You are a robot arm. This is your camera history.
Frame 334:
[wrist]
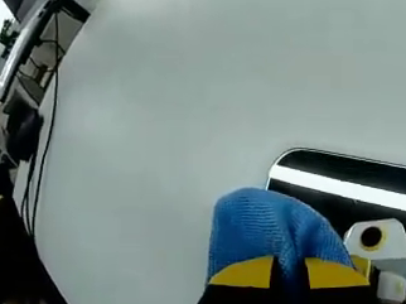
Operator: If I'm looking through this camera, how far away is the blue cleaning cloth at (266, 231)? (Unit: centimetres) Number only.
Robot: 10.6
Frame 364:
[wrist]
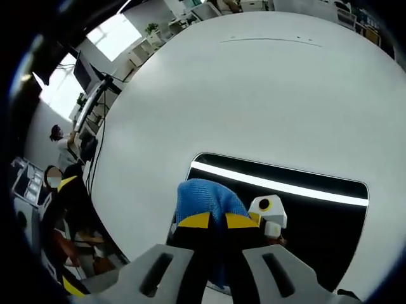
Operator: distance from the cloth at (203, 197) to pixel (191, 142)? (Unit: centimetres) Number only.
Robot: 9.7
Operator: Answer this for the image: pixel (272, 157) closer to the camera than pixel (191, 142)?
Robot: Yes
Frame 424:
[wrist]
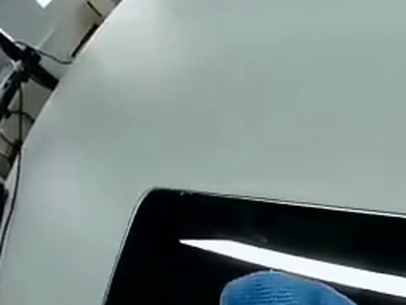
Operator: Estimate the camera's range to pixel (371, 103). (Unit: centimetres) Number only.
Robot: 16.8
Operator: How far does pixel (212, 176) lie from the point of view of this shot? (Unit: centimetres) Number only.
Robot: 20.9
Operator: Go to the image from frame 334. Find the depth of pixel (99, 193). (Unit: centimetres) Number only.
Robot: 25.0
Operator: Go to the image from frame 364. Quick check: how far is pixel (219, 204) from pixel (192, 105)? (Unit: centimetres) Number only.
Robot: 17.2
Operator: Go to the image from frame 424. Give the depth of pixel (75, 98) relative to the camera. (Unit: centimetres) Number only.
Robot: 51.2
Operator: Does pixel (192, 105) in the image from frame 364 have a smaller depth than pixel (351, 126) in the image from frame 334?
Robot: No
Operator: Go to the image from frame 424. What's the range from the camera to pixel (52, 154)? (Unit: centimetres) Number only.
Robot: 44.8
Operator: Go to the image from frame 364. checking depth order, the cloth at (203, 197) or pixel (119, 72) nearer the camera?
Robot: cloth at (203, 197)
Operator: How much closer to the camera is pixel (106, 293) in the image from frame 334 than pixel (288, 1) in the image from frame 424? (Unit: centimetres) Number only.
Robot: 7.8
